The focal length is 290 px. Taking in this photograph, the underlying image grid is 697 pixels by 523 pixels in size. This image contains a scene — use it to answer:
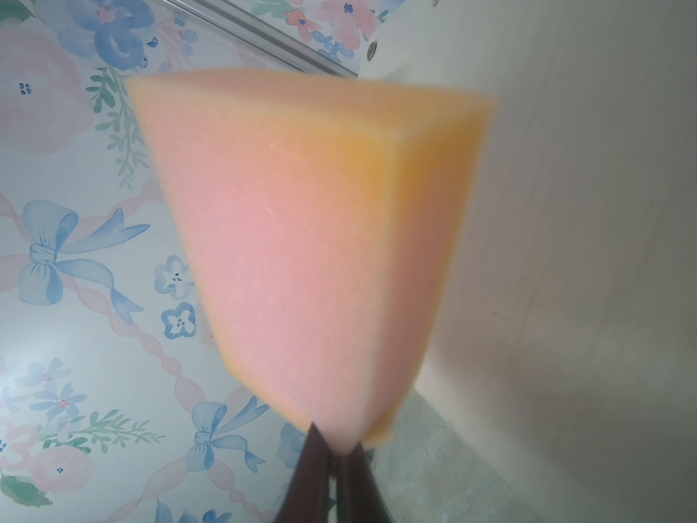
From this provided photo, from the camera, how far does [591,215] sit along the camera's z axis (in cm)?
7.8

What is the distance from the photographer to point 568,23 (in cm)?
9.4

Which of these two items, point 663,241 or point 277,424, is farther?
point 277,424

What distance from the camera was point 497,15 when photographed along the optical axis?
12.2 cm

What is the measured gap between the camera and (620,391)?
0.07 m

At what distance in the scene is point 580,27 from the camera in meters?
0.09

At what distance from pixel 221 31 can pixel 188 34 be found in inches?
2.07

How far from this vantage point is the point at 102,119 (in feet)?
1.38

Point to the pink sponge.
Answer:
[312, 253]

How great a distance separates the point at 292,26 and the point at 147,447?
2.378ft

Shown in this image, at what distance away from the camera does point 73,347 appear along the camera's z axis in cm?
43.5

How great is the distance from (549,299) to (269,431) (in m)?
0.66

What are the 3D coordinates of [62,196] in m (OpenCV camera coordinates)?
(-0.421, -0.090, 0.408)

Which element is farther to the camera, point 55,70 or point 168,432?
point 168,432

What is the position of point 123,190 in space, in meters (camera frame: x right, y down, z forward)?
(-0.354, -0.105, 0.440)

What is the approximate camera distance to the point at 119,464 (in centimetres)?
49.8

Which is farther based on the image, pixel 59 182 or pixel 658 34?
pixel 59 182

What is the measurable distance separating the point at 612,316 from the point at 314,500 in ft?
0.25
